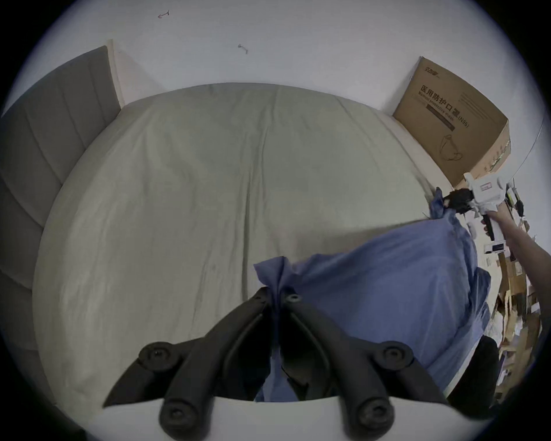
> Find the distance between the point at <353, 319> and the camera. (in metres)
Roughly 0.170 m
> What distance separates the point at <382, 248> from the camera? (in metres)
Roughly 0.222 m
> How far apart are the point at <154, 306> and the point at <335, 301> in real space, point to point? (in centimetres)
Roughly 21.5 cm
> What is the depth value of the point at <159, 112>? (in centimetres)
Roughly 36.0 cm
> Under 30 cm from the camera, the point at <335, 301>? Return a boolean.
True
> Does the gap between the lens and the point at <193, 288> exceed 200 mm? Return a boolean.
False
